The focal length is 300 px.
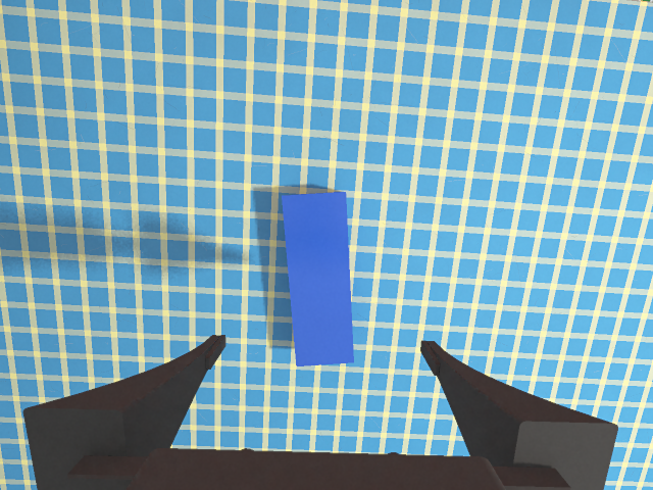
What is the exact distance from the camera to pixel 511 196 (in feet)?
0.807

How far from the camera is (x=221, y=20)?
217mm

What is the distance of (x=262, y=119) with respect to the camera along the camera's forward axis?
230 millimetres

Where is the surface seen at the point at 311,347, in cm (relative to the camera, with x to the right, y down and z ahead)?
(-1.2, 8.1, 23.6)

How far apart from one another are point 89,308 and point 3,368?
9.7 centimetres

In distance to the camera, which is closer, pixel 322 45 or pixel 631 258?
pixel 322 45

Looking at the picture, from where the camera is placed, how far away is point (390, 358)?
0.884 feet

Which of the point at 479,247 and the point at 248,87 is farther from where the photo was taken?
the point at 479,247

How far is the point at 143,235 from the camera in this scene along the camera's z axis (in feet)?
0.800

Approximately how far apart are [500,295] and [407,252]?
3.63 inches

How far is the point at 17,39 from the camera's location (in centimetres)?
21.6

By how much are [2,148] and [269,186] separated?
0.205 metres

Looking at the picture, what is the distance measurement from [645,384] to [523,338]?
0.131 meters

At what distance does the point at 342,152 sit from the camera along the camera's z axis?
23.6 cm

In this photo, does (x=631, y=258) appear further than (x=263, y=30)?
Yes

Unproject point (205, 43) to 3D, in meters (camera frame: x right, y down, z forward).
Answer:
(-0.089, -0.148, 0.220)

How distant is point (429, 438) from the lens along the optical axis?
286 mm

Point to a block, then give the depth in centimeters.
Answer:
(319, 277), 22.6 centimeters
